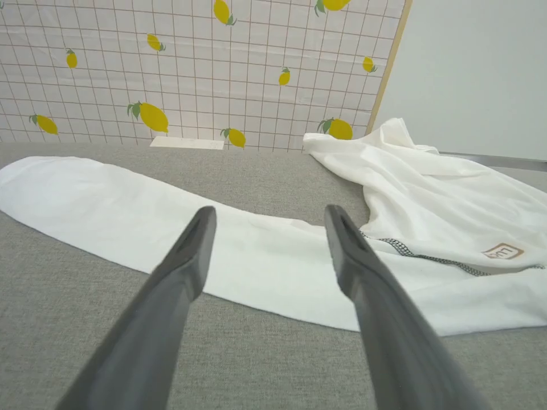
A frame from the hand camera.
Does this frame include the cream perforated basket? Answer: no
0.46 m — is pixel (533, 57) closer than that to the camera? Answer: no
